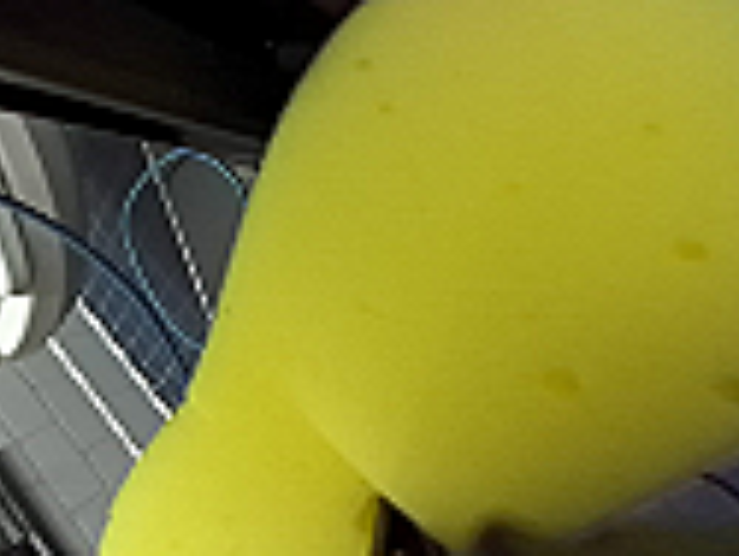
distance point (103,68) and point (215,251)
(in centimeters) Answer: ~38.2 centimeters
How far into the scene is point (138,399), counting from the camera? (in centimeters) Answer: 101.5 centimeters, roughly.
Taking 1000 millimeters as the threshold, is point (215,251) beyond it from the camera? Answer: No
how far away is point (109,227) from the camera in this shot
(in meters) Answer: Somewhere near 0.913 meters.
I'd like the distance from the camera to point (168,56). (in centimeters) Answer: Looks like 11.9 centimeters.
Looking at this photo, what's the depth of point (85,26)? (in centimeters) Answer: Approximately 9.9 centimeters.
